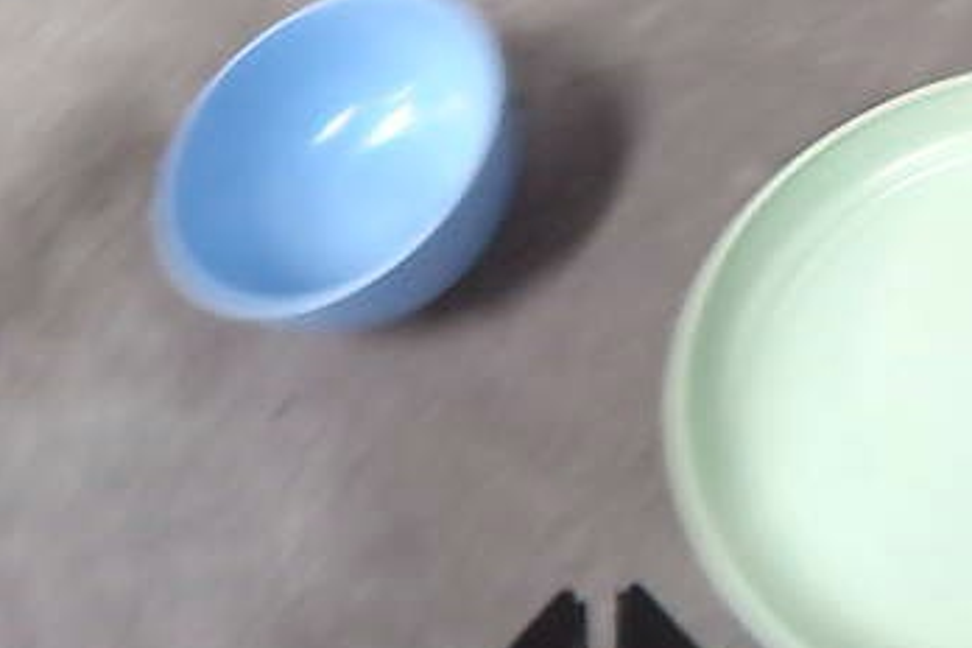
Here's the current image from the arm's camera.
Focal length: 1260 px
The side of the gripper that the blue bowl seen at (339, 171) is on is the left.
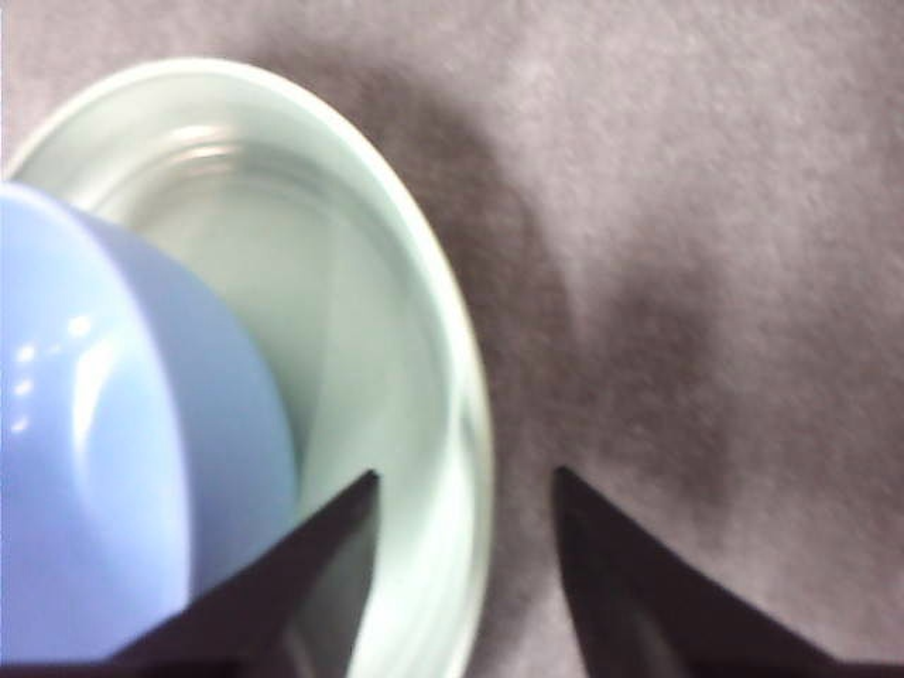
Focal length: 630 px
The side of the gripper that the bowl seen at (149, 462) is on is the left.
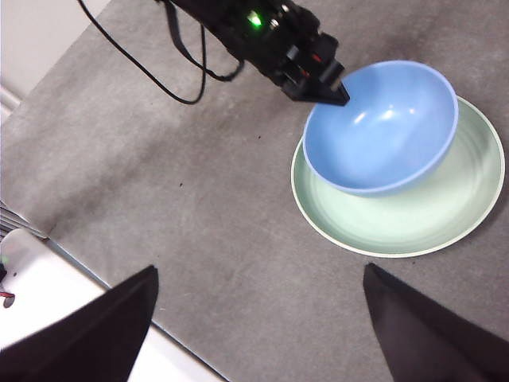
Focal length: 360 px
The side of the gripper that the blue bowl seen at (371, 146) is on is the right.
